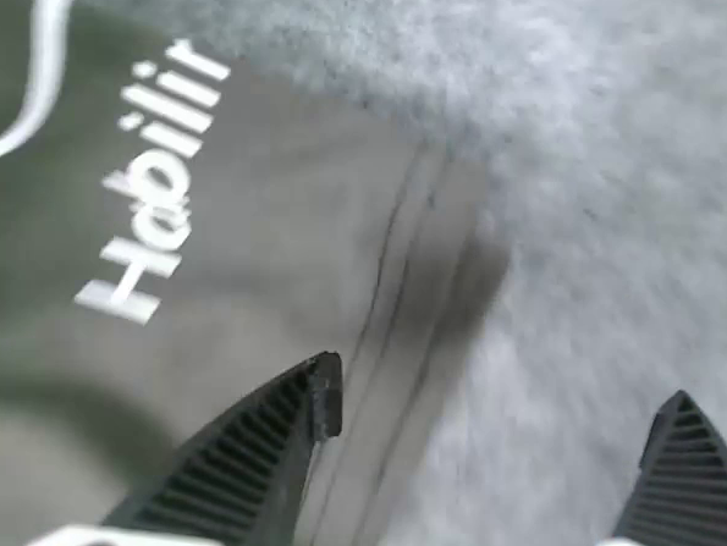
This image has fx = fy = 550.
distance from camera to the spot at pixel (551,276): 6.4 inches
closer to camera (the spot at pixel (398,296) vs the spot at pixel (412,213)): the spot at pixel (412,213)
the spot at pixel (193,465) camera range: 3.4 inches
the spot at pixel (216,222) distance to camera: 5.2 inches
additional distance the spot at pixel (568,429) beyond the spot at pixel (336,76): 1.4 inches
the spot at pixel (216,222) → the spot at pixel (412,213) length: 1.8 inches
